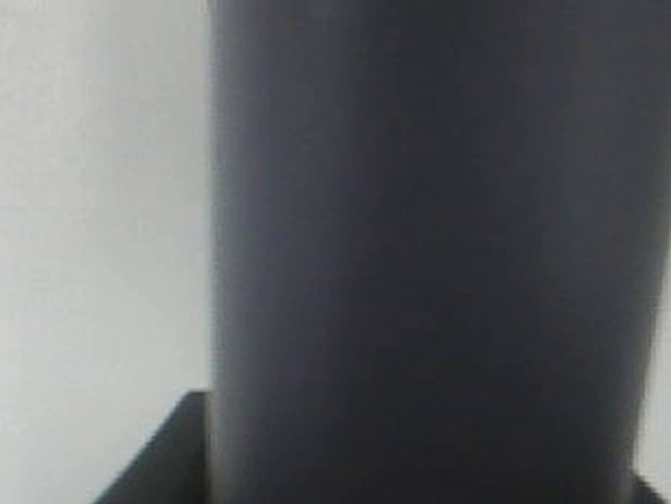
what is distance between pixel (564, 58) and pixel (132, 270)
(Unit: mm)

146

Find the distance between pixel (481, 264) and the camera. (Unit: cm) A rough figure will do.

7

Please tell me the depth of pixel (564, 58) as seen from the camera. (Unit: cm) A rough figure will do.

7

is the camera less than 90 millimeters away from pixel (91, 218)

no

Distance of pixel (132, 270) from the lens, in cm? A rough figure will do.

21

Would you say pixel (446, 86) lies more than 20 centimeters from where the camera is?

no

